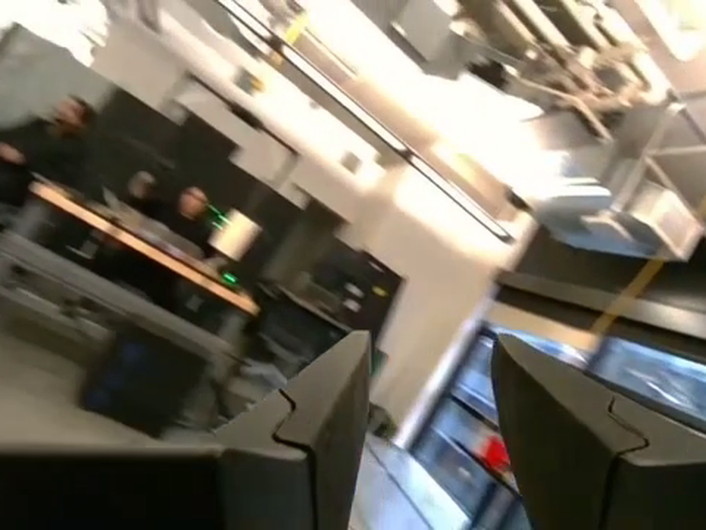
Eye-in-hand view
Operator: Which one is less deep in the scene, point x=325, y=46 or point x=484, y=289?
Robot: Going with point x=325, y=46.
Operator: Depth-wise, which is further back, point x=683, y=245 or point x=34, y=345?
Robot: Point x=683, y=245.
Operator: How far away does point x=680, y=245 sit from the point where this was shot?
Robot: Maybe 3.30 meters.
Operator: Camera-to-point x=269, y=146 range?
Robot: Around 3.64 meters.
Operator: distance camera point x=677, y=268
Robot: Close to 3.52 meters.
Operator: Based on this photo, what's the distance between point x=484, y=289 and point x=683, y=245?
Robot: About 1.98 meters, straight-line.
